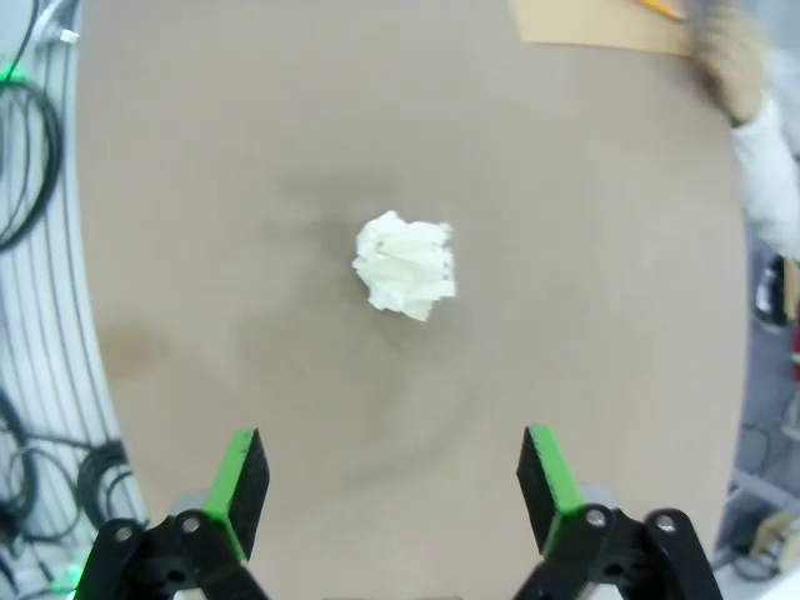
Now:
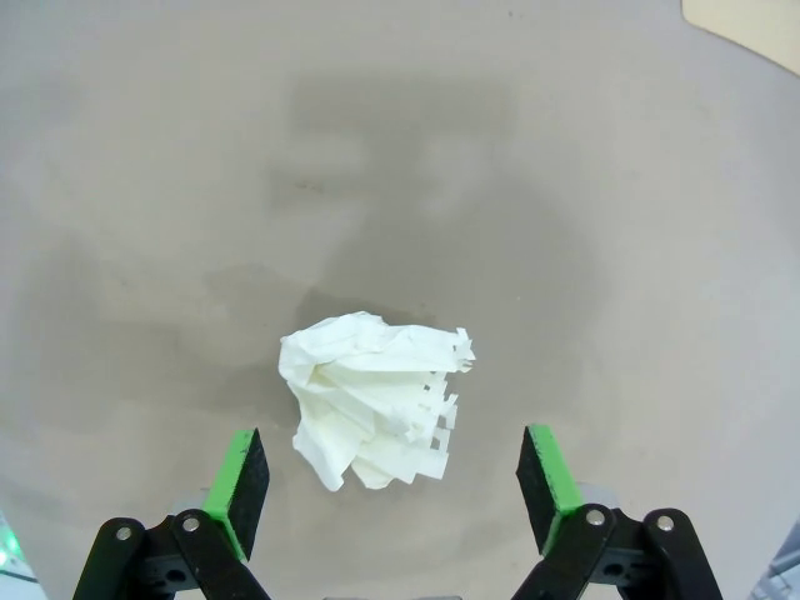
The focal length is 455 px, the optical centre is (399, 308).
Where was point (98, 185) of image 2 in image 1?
[229, 187]
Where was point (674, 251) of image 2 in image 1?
[550, 168]
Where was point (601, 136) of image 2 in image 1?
[491, 118]
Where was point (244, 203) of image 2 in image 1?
[319, 183]
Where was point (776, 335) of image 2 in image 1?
[646, 207]
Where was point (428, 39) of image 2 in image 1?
[394, 89]
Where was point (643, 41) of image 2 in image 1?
[504, 63]
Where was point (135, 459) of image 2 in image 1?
[262, 358]
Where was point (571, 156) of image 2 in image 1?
[478, 131]
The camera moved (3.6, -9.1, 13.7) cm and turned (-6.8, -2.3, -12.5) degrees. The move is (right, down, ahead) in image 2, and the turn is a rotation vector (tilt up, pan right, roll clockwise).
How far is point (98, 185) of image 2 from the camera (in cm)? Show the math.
Same point in image 1: (229, 187)
Lens distortion: too large to triangulate
Depth by eye ≈ 14.4 cm
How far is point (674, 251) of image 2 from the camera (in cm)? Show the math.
Same point in image 1: (550, 168)
Lens distortion: too large to triangulate
Depth by eye ≈ 16.9 cm
